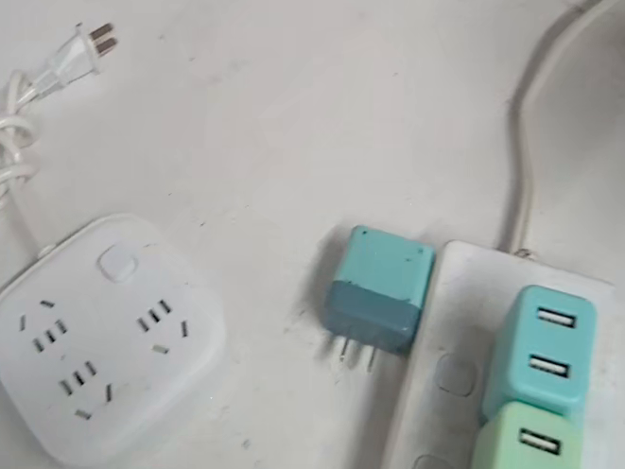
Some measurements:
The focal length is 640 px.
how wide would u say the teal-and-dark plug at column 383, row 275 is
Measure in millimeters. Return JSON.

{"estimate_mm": 40}

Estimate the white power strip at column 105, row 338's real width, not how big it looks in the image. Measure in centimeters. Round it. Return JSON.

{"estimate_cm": 10}

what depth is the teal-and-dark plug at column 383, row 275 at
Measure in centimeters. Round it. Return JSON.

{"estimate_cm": 29}

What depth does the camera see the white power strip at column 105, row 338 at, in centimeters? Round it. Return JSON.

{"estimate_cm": 29}

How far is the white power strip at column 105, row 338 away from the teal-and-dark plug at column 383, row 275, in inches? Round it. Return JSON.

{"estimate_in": 5}

